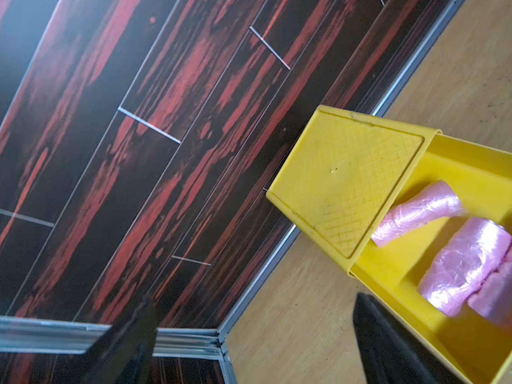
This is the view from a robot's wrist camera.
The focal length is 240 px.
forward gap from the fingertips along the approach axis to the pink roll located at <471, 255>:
0.119m
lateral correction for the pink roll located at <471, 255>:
right
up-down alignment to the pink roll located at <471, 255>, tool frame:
down by 0.095m
